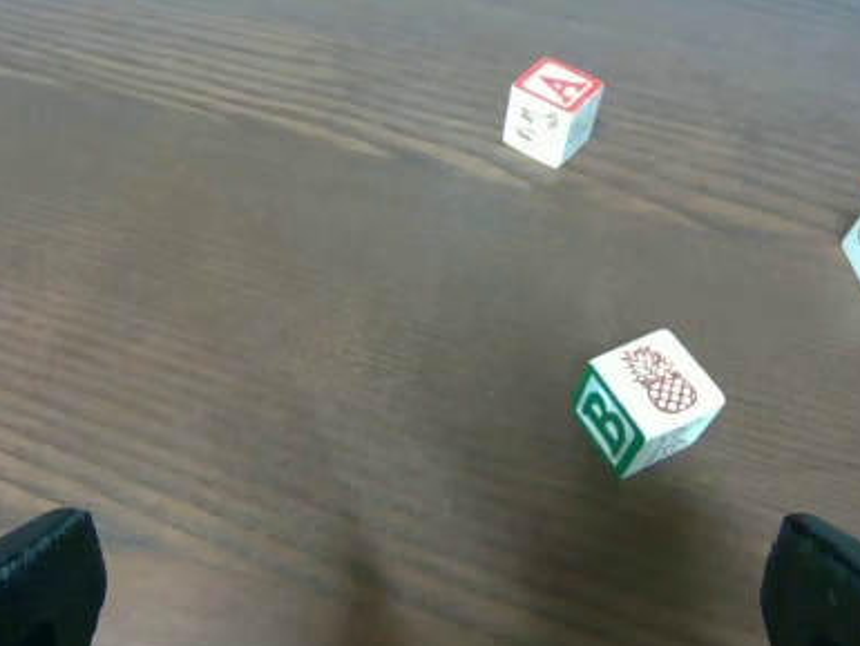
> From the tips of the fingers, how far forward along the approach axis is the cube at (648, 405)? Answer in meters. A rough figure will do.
roughly 0.10 m
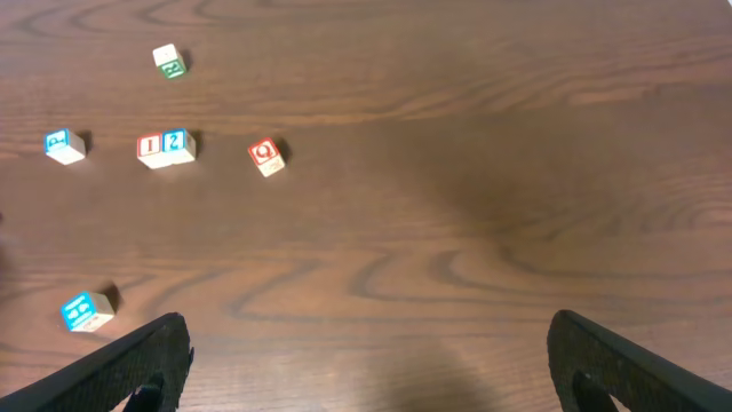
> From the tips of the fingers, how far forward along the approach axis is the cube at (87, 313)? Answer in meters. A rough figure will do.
roughly 0.23 m
